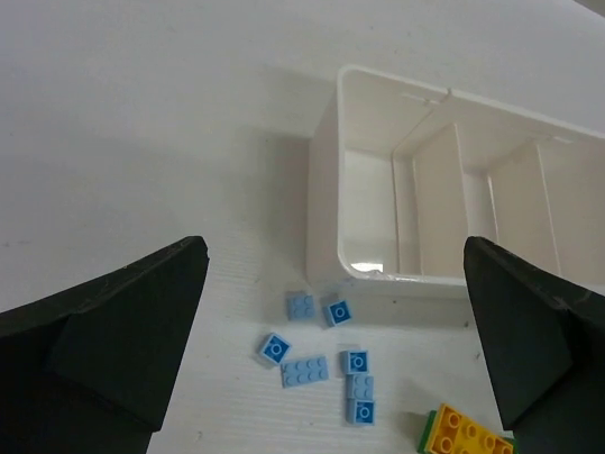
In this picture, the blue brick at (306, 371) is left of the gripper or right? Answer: left
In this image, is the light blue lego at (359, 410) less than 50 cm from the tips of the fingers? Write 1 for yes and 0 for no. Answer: 1
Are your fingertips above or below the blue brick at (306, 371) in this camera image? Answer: above
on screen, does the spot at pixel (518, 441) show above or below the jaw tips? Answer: below
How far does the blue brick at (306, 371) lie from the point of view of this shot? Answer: 30.0 cm
